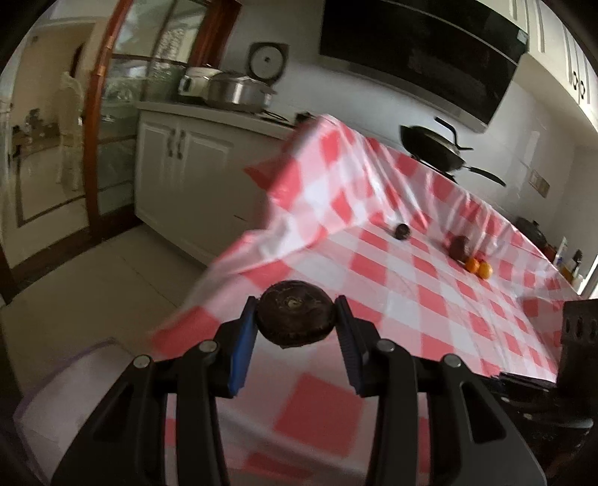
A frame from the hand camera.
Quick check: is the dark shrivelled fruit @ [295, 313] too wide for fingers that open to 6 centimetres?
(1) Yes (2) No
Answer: 2
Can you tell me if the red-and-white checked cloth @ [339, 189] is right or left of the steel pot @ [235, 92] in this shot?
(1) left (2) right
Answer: 2
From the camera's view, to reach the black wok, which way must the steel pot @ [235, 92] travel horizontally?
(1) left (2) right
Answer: 2
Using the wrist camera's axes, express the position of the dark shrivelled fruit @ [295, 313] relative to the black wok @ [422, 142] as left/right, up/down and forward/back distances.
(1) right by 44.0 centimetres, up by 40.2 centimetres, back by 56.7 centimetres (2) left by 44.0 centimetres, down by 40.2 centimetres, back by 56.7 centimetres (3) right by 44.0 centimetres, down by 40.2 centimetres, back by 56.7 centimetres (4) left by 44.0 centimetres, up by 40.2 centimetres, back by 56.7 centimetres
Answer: 2
